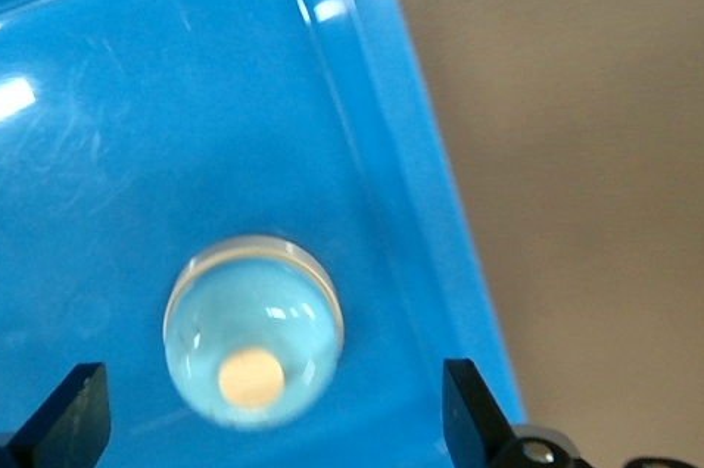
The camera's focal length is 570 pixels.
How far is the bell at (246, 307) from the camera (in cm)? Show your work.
Real span: about 6.6 cm
Opposite edges: (229, 239), (276, 426)
Span in pixels = sqrt((276 - 229)^2 + (426 - 239)^2) = 193 px
Depth = focal length * real span / span in pixels = 570 * 6.6 / 193 = 19.5 cm
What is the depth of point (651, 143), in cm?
22.0
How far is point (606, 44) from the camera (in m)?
0.212
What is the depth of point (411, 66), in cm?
17.7
